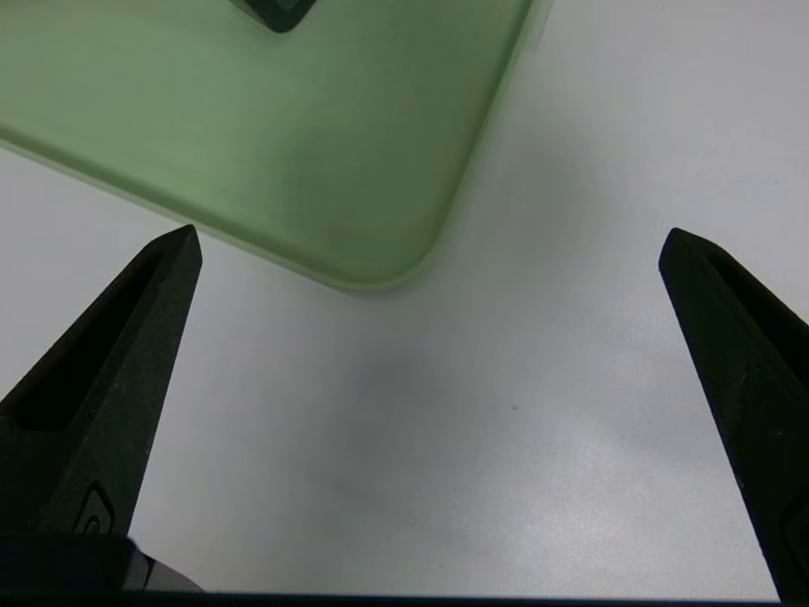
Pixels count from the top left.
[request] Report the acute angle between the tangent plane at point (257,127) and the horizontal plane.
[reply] around 0 degrees
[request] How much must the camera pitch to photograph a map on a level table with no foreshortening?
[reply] around 9 degrees
